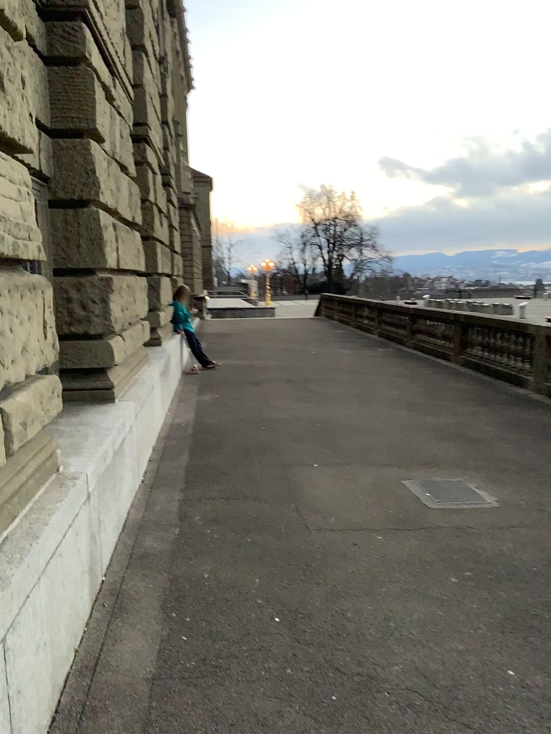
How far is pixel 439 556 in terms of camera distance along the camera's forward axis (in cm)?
381

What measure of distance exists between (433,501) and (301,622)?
2.00 meters

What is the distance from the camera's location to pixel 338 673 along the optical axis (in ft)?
8.77

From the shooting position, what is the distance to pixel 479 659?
9.15 feet

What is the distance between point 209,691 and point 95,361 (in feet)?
9.21

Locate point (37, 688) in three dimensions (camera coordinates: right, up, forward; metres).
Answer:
(-0.84, -1.17, 2.18)

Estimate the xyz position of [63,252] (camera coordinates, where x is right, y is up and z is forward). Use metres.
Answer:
(-1.57, 0.79, 4.55)

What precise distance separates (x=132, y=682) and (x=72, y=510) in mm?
768

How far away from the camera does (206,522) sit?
4.25 meters

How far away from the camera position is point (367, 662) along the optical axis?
275cm

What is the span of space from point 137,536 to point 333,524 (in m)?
1.33

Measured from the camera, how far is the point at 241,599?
10.7ft

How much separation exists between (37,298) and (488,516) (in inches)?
136

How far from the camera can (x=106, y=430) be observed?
4109mm

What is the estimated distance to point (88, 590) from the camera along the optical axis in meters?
2.91

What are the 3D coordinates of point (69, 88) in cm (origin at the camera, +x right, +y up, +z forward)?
(-154, 203, 459)

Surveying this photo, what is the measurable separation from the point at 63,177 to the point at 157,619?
3155 mm

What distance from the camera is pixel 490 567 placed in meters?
3.69
